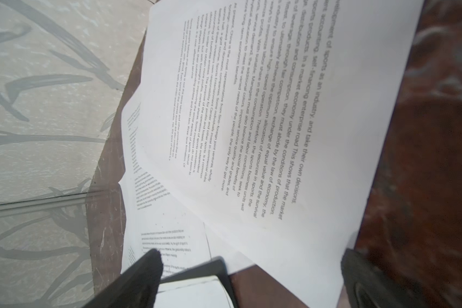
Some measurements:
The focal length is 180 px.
What distance lies between the sheet at column 274, row 70 and the tips of the gripper? 0.108 m
